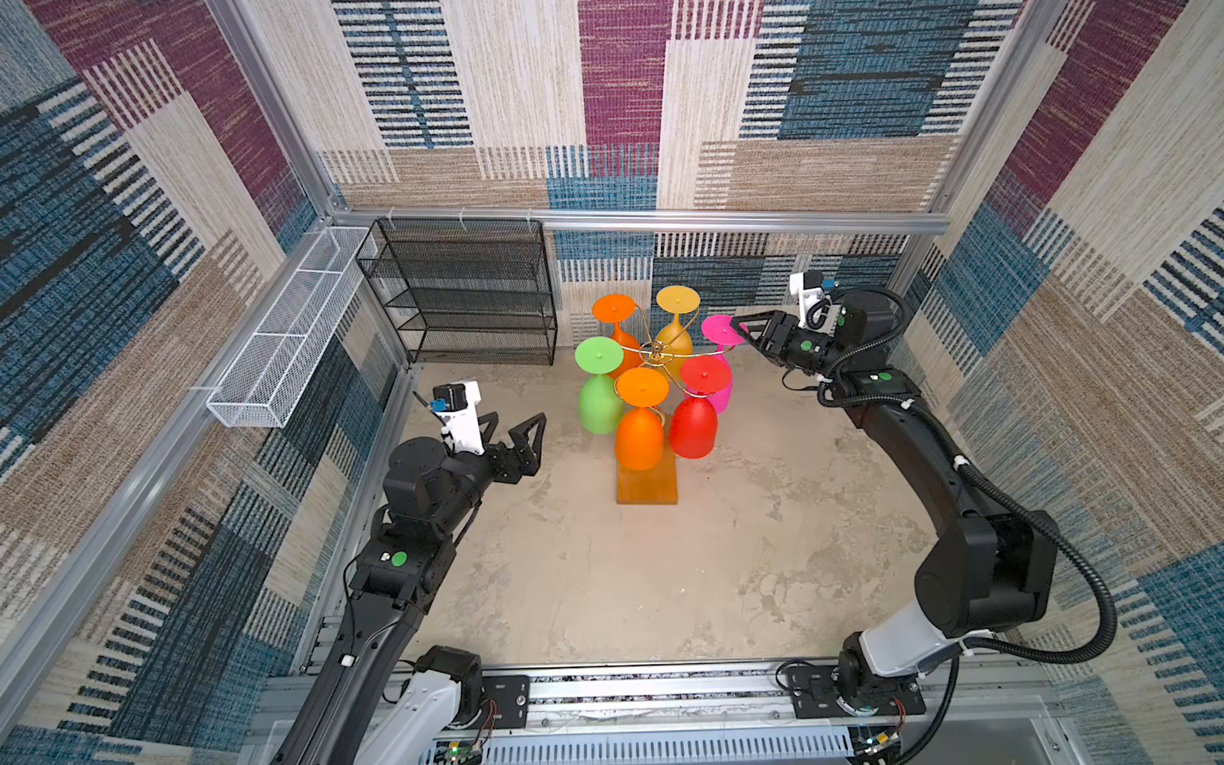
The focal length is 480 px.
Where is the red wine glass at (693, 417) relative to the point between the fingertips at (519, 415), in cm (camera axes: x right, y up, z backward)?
26.4, -0.5, -7.8
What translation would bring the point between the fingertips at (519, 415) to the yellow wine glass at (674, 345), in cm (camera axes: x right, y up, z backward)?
24.7, 12.4, -20.2
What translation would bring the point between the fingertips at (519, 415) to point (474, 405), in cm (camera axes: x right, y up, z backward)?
-3.4, 1.7, 10.2
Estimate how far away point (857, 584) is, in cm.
86.4
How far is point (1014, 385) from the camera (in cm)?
81.2
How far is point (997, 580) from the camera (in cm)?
46.7
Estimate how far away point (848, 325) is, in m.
0.643
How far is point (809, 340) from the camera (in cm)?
70.5
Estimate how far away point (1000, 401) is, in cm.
84.4
